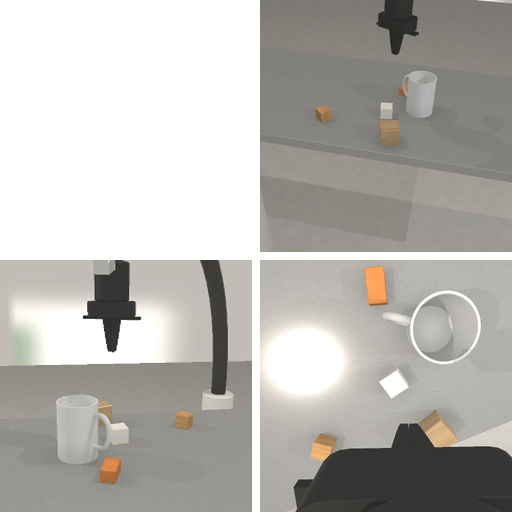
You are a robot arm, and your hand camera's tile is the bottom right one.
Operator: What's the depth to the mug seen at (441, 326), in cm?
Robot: About 32.2 centimetres.
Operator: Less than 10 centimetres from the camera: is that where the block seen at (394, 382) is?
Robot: No.
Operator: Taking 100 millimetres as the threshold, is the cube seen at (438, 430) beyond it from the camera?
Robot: Yes.
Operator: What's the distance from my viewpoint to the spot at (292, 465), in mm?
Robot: About 412 millimetres.
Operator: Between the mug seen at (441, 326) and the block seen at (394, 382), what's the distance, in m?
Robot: About 0.120 metres.
